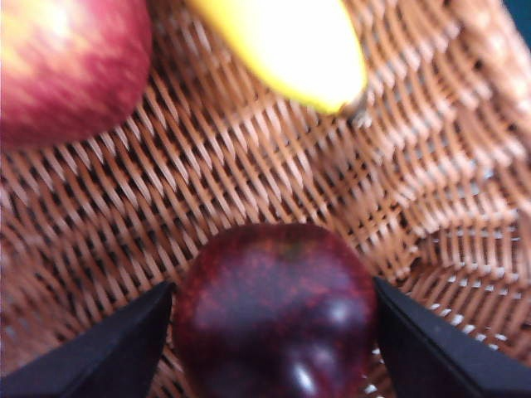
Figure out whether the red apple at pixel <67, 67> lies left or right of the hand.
left
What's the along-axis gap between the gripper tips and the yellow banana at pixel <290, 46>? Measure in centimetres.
1.7 centimetres
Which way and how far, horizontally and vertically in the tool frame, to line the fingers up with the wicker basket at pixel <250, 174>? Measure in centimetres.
left: 1.0 centimetres, up: 2.7 centimetres
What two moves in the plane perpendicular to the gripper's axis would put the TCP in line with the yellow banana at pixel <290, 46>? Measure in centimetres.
right: 0.5 centimetres, up: 7.4 centimetres
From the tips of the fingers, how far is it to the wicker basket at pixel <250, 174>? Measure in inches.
2.0 inches
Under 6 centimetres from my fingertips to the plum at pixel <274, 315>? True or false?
true
